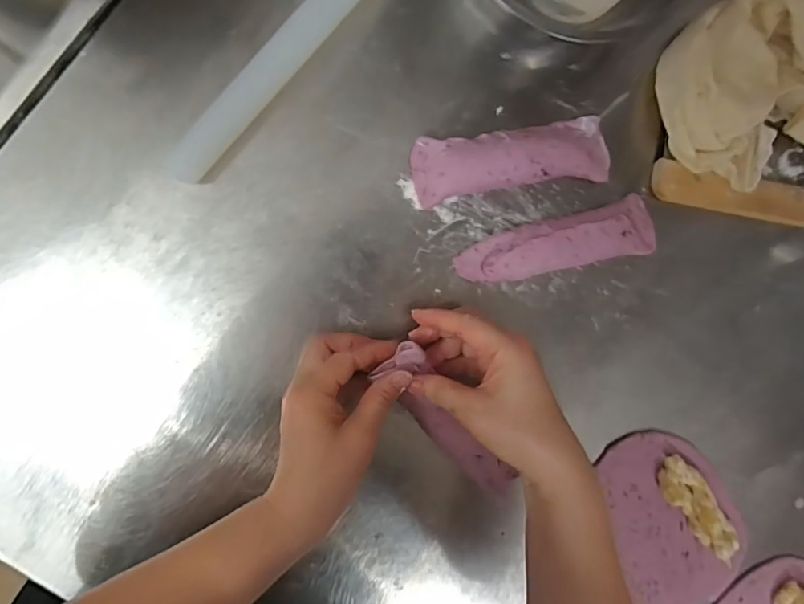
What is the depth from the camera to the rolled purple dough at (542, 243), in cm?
37.3
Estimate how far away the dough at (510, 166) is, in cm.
36.1
